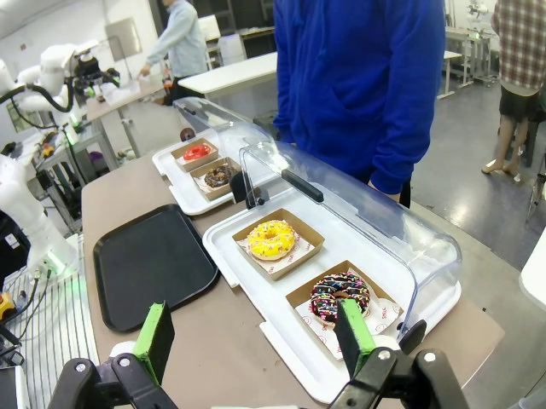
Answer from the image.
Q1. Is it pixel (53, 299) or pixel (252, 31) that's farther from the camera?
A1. pixel (252, 31)

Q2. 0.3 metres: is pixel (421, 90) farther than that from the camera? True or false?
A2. true

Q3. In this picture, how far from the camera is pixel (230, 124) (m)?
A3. 0.674 metres

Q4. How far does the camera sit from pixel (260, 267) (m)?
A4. 0.559 metres

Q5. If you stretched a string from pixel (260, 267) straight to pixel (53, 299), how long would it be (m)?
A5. 0.673 metres

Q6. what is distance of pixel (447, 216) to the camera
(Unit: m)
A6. 1.832 metres

